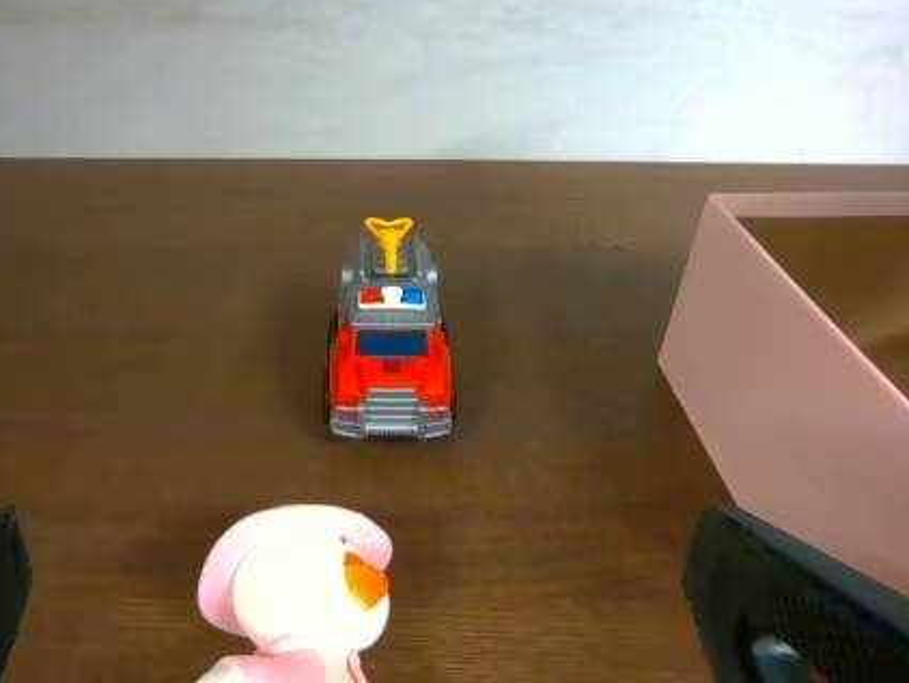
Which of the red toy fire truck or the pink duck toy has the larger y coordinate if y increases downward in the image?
the pink duck toy
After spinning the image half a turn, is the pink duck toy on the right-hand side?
yes
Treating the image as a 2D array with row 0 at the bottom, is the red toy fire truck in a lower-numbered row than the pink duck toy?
no
